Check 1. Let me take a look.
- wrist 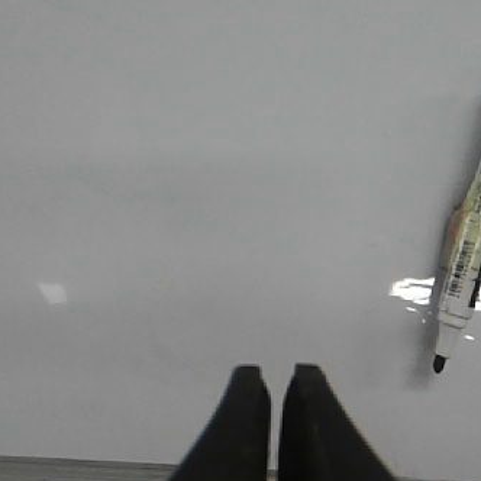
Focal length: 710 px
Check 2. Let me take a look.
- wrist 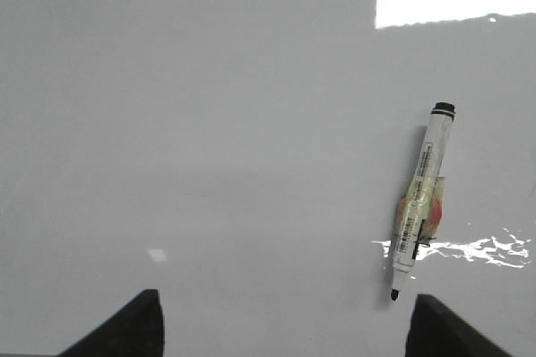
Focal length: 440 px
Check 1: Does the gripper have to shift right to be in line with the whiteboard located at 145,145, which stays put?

no

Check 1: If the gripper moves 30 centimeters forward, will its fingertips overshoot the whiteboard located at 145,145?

yes

